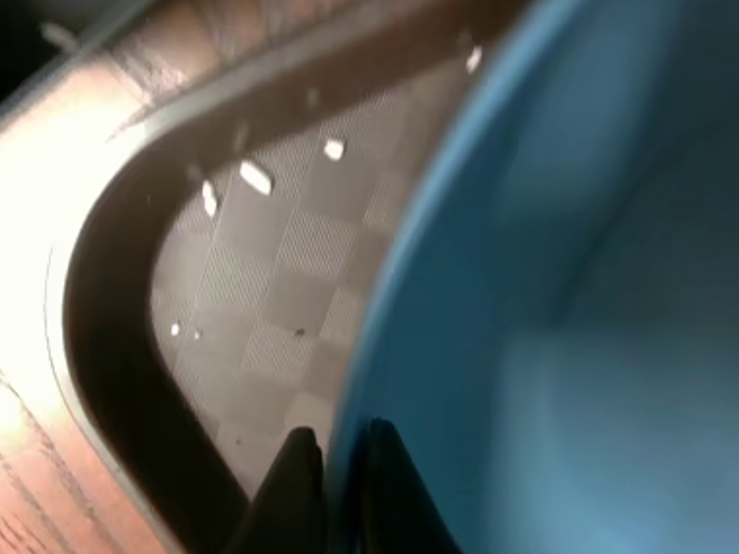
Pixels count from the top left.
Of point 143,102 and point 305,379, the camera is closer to point 143,102.
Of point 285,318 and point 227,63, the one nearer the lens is point 227,63.
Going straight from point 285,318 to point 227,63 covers 4.9 centimetres.
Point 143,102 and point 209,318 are 4.3 centimetres apart.
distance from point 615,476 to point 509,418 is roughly 2.6 centimetres
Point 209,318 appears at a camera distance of 12.3 centimetres.
